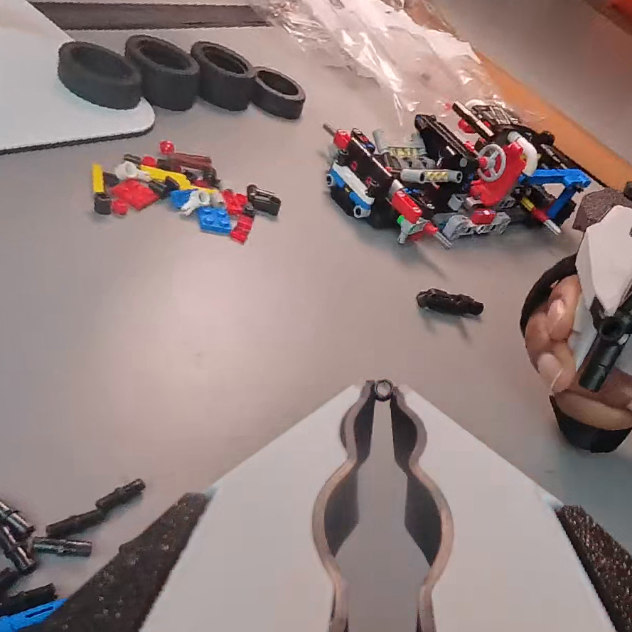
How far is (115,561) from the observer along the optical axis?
0.08 metres

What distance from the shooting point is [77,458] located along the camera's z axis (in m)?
0.20

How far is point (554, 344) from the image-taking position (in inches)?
9.47

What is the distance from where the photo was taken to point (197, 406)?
0.24 m

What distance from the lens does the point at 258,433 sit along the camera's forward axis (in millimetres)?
237
